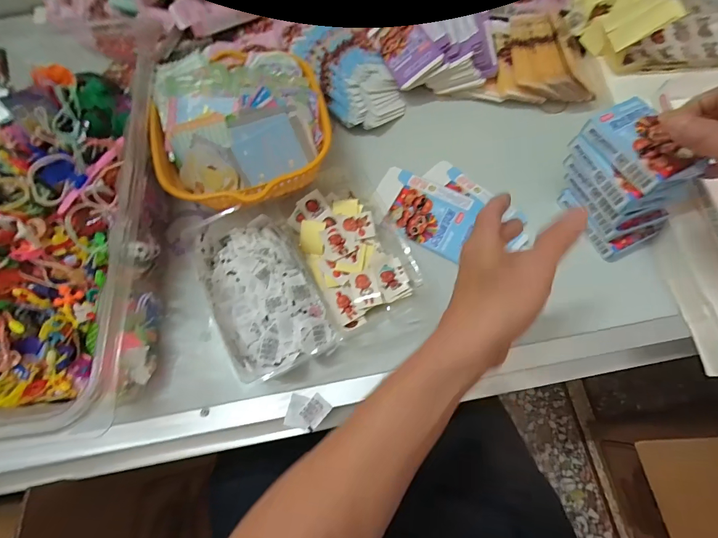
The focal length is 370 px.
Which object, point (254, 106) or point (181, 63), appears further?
point (181, 63)

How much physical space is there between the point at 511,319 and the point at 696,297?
0.291m

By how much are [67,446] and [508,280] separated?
458 millimetres

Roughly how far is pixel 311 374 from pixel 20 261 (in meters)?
0.323

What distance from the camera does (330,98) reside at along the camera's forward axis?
50.0 centimetres

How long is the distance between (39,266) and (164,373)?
17.8 centimetres

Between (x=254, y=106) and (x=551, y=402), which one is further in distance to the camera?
(x=551, y=402)

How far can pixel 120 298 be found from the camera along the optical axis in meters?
0.302

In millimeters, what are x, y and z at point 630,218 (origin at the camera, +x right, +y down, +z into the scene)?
(281, -52, 381)

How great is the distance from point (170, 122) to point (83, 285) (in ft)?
0.693

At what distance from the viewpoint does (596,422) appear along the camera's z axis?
0.974 m

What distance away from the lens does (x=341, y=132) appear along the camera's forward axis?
499 millimetres

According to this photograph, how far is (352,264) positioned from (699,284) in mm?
364

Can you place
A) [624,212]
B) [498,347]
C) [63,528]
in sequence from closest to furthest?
[498,347] → [624,212] → [63,528]

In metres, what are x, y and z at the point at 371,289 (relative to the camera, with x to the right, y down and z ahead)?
(0.014, 0.023, 0.409)

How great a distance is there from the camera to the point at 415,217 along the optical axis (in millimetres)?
453

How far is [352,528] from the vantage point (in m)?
0.224

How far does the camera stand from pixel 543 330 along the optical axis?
1.354 feet

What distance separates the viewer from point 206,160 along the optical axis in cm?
41.7

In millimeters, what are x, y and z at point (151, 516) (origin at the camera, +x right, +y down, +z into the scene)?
(-306, 366, 542)

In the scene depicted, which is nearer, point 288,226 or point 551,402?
point 288,226

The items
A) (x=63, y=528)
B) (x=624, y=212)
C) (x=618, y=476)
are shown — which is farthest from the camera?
(x=618, y=476)

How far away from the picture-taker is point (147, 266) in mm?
408
